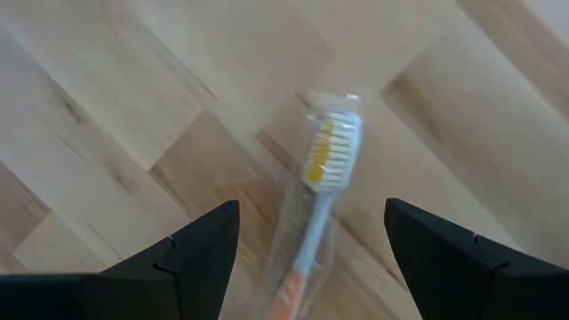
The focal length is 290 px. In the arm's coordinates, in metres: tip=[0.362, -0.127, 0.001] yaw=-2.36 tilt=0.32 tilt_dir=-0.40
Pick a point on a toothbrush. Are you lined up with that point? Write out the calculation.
Toothbrush: at (334, 148)
Spot straight below the gripper: (318, 203)
Offset right in the picture ≈ 0.006 m
Offset up in the picture ≈ 0.023 m
Picture right, in the arm's axes = (cos(yaw), sin(yaw)) = (cos(-2.36), sin(-2.36)) = (-0.710, -0.704)
Picture up, in the arm's axes = (-sin(yaw), cos(yaw)) = (0.704, -0.710)
Move = offset right × picture right + offset up × picture up = 0.006 × (-0.710, -0.704) + 0.023 × (0.704, -0.710) = (0.012, -0.021) m
New position = tip + move = (0.362, -0.127) + (0.012, -0.021) = (0.374, -0.148) m
Distance to move = √(0.012² + (-0.021)²) = 0.024 m
Lined up (within 0.02 m)? 0.024 ≥ 0.02, so no
